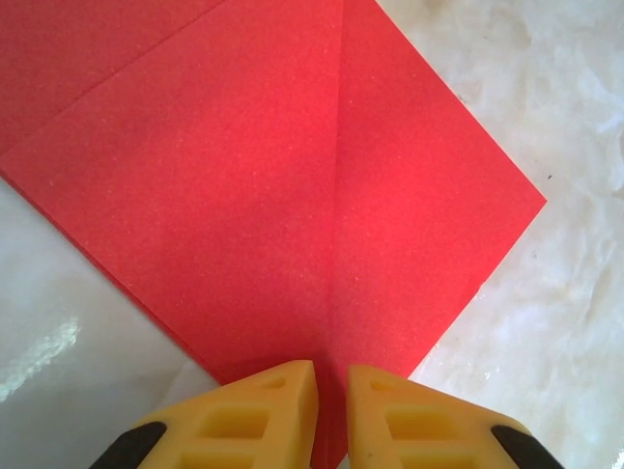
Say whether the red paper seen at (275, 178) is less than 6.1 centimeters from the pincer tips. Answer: yes
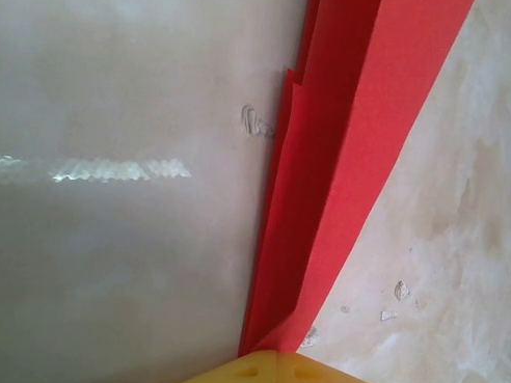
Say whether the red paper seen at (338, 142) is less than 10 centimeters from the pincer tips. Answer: yes
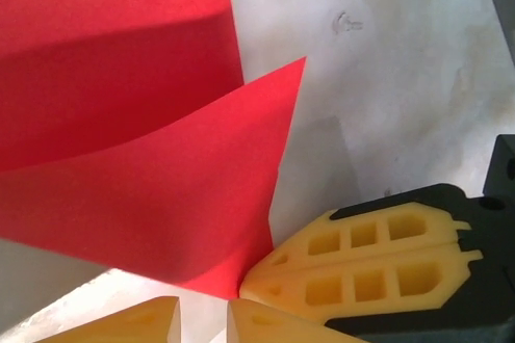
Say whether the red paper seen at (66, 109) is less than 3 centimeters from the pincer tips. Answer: no
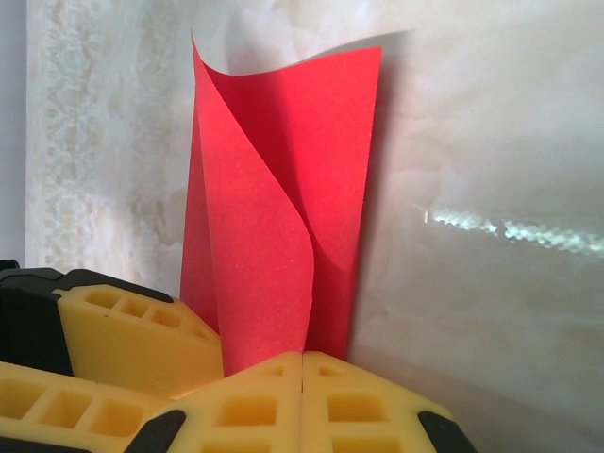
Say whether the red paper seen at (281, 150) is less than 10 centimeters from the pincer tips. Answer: yes
